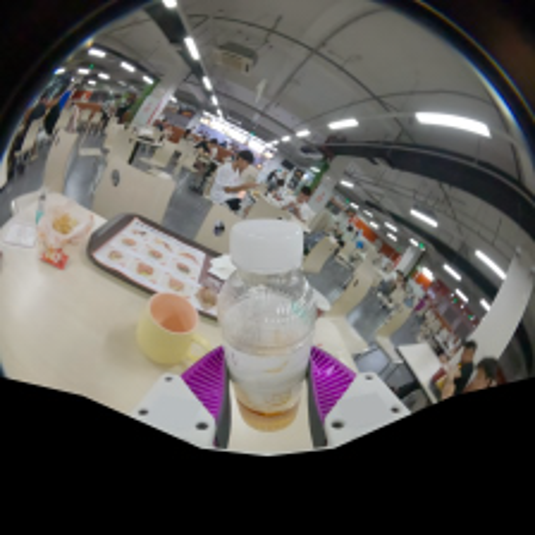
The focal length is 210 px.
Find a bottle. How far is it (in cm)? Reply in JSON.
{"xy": [266, 309], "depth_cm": 9.3}
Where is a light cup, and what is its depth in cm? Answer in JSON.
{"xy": [165, 333], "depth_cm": 25.3}
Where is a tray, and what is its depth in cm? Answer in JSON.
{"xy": [111, 230], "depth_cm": 42.9}
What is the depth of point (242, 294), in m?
0.10
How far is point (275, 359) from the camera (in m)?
0.10
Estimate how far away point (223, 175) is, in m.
2.38
